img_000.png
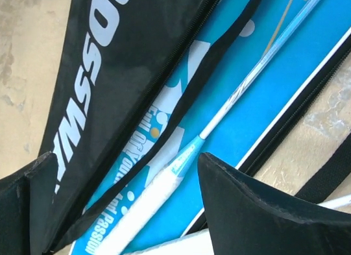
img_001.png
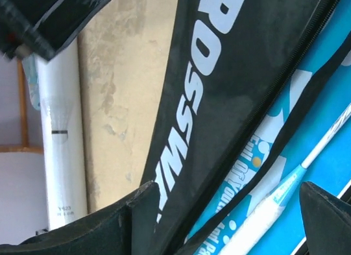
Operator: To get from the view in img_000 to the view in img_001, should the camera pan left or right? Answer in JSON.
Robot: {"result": "left"}
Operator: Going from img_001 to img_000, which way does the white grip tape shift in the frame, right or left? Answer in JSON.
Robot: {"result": "left"}
